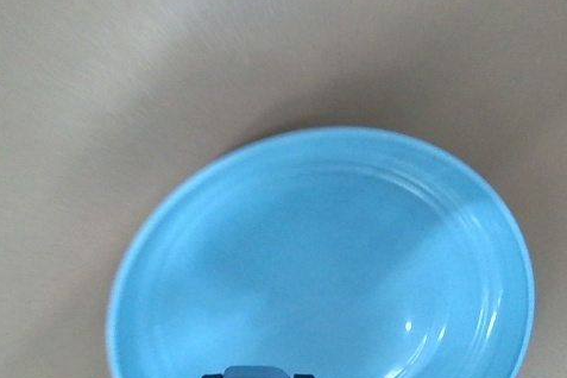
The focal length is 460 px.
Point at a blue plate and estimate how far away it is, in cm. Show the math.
Position in the image: (348, 257)
Edge pixels: (121, 265), (533, 303)
Apparent span = √((533 − 121)² + (303 − 265)²) = 414 px
Actual span ≈ 18.6 cm
Distance = focal length × actual span ÷ apparent span = 460 × 18.6 ÷ 414 = 20.7 cm
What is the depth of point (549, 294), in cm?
24.6
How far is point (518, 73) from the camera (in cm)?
20.6
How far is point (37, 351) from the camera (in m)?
0.23
